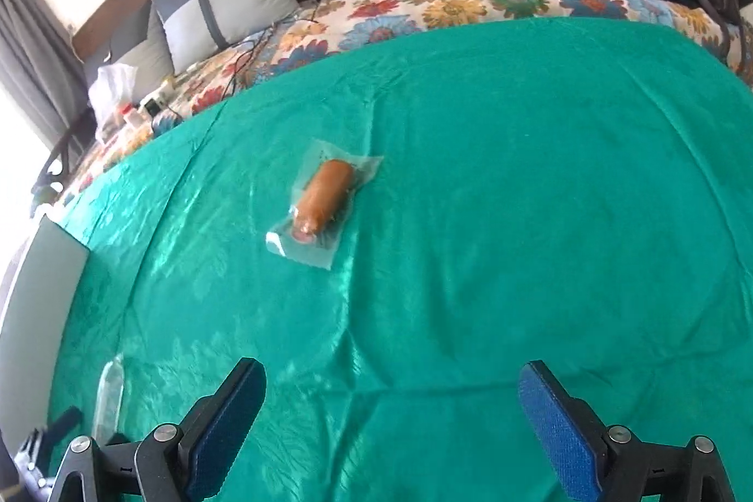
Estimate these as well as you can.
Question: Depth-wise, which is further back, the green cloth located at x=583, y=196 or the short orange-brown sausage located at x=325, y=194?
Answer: the short orange-brown sausage

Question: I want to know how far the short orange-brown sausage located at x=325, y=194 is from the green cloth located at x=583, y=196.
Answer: about 16.0 cm

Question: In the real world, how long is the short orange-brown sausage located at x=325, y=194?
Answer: about 6.2 cm

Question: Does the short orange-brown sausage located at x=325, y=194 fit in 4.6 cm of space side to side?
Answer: yes

